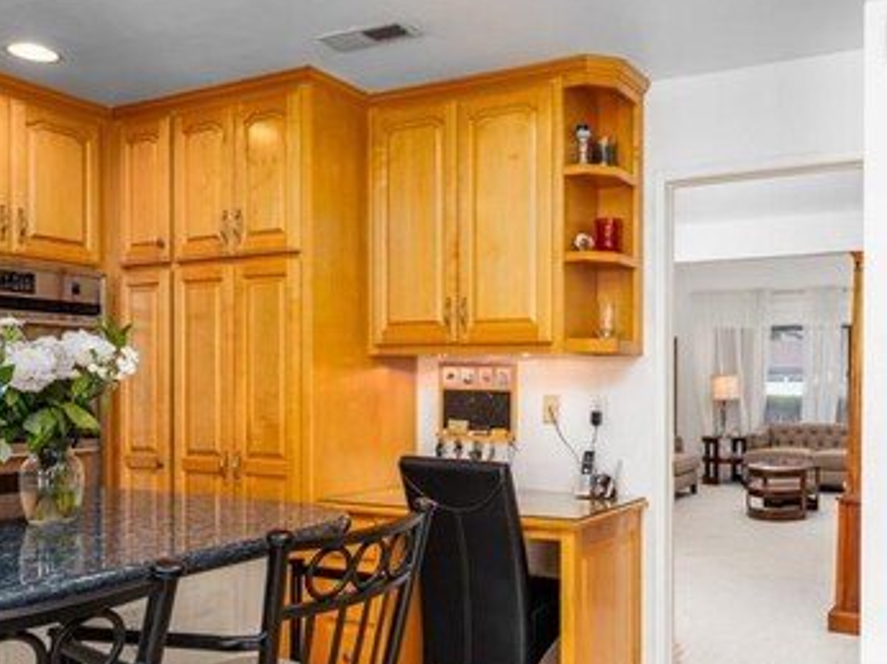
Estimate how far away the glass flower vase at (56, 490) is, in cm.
175.1
